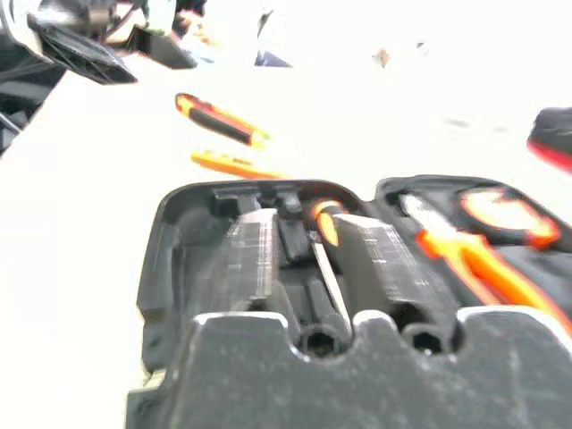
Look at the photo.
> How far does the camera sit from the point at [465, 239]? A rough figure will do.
Estimated at 210 mm.
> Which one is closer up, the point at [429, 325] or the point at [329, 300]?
That's the point at [429, 325].
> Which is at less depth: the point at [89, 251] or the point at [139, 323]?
The point at [139, 323] is nearer.
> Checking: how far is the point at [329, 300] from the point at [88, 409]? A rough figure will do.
The distance is about 116 mm.
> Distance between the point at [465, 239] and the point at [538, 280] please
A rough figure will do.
They're about 42 mm apart.
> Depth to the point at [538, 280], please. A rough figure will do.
Somewhere near 192 mm.
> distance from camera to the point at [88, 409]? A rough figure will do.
It's roughly 147 mm from the lens.
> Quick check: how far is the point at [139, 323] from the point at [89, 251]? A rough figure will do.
Best guess: 66 mm.
